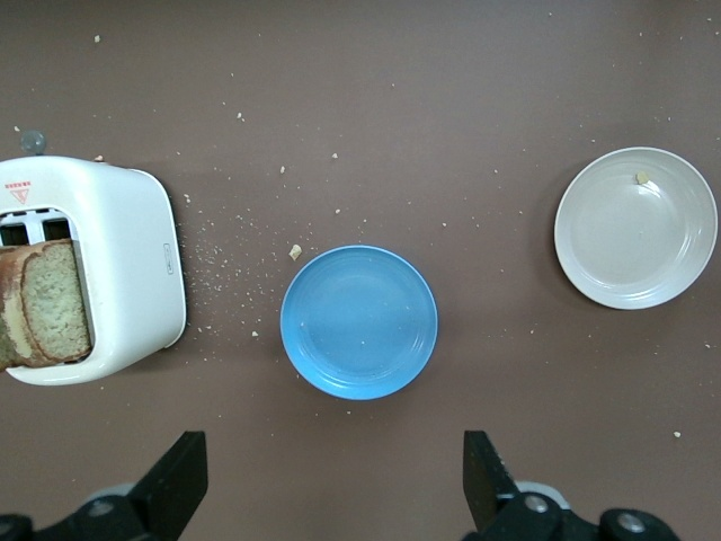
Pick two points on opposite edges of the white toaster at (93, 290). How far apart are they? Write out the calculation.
Physical size ≈ 21.1 cm
Endpoints: (87, 161), (98, 377)
Size in pixels = sqrt((98 - 87)^2 + (377 - 161)^2) = 216 px
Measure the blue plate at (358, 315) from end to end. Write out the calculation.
Physical size ≈ 19.7 cm
Endpoints: (281, 322), (437, 322)
Size in pixels = 437 - 281 = 156 px
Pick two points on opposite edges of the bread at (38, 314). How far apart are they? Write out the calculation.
Physical size ≈ 10.5 cm
Endpoints: (27, 246), (47, 365)
Size in pixels = sqrt((47 - 27)^2 + (365 - 246)^2) = 121 px
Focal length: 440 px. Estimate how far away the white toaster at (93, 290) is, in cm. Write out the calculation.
Distance = focal length * physical size / size in pixels = 440 * 21.1 / 216 = 43.0 cm
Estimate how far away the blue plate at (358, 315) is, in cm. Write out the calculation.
Distance = focal length * physical size / size in pixels = 440 * 19.7 / 156 = 55.6 cm
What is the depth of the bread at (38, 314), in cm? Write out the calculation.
Distance = focal length * physical size / size in pixels = 440 * 10.5 / 121 = 38.2 cm
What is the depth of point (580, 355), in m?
0.568
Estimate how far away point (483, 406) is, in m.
0.580
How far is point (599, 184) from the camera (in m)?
0.533
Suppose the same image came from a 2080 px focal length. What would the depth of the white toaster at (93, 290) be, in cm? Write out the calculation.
Distance = focal length * physical size / size in pixels = 2080 * 21.1 / 216 = 203.2 cm
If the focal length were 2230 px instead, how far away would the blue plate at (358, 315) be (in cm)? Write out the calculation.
Distance = focal length * physical size / size in pixels = 2230 * 19.7 / 156 = 281.6 cm
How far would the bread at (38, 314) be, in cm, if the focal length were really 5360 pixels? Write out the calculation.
Distance = focal length * physical size / size in pixels = 5360 * 10.5 / 121 = 465.1 cm
